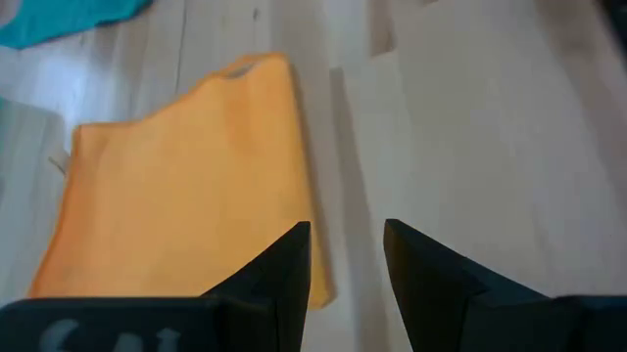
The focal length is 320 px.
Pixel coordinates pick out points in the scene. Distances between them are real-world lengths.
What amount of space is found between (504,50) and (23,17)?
0.569m

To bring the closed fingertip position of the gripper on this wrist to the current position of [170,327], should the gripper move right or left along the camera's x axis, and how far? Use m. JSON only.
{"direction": "left", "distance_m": 0.027}

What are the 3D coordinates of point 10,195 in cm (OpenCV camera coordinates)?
(-30.4, 1.5, 31.2)

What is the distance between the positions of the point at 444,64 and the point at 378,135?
55 mm

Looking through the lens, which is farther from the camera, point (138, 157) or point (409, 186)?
point (138, 157)

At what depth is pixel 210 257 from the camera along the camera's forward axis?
0.196m

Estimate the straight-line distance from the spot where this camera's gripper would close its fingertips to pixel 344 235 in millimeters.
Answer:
64

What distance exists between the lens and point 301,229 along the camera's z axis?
0.097 m

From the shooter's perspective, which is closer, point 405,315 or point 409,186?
point 405,315

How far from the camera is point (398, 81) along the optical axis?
188 mm

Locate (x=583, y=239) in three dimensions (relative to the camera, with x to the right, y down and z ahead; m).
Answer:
(0.113, 0.025, 0.133)

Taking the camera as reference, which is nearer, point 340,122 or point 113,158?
point 340,122

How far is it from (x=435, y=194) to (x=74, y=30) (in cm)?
43.0

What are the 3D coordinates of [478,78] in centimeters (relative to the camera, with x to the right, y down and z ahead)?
(8.8, -5.5, 17.0)

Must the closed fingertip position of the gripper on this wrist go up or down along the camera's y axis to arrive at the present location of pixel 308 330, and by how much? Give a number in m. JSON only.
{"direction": "down", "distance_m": 0.060}

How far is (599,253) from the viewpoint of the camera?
13.0 centimetres

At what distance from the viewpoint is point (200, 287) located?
0.631ft

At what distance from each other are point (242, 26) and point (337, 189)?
0.539 feet

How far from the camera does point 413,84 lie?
0.183m

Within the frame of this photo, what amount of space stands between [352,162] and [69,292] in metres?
0.232

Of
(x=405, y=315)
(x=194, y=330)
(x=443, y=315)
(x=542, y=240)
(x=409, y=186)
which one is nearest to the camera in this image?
(x=194, y=330)

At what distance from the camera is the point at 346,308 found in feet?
0.527

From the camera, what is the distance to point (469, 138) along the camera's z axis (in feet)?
0.534

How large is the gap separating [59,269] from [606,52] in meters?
0.379

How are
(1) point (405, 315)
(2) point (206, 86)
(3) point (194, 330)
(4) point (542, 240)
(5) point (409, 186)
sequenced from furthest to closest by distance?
(2) point (206, 86) > (5) point (409, 186) > (4) point (542, 240) > (1) point (405, 315) > (3) point (194, 330)

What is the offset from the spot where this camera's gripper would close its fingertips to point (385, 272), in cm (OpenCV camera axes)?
(2.5, 2.8, 5.0)

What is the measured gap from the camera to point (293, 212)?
184 millimetres
